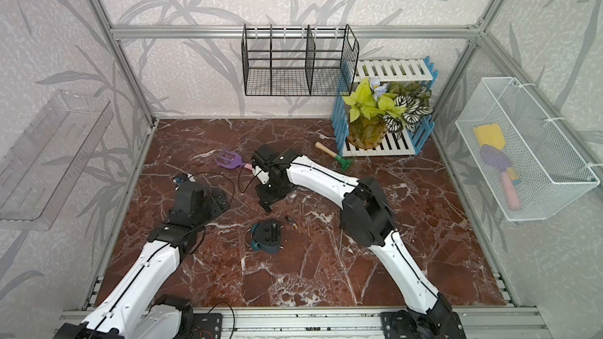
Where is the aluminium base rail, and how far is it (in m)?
(235, 328), 0.765 m
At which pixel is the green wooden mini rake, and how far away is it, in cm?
(344, 163), 108.8 cm
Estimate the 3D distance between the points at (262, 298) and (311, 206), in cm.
31.1
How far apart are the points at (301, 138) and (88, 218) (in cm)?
75.6
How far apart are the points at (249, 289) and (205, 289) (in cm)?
12.0
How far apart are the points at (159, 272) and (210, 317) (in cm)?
33.0
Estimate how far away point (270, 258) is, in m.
0.869
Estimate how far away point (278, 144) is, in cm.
115.6
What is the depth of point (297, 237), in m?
0.914
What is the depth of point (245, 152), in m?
1.120
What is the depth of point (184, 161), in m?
1.097
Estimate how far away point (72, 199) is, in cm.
82.4
